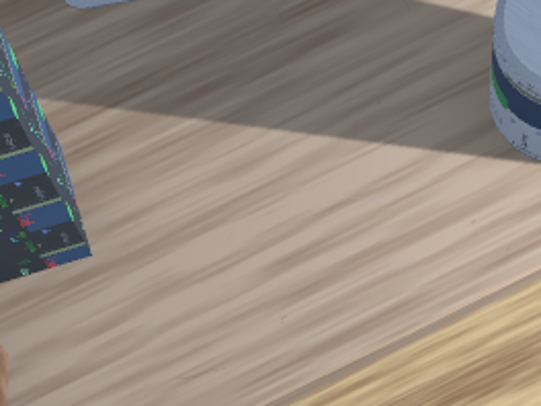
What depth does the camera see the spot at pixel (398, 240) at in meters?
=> About 1.3 m
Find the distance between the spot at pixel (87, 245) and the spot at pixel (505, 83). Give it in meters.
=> About 0.2 m
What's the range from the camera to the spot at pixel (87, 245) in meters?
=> About 1.3 m
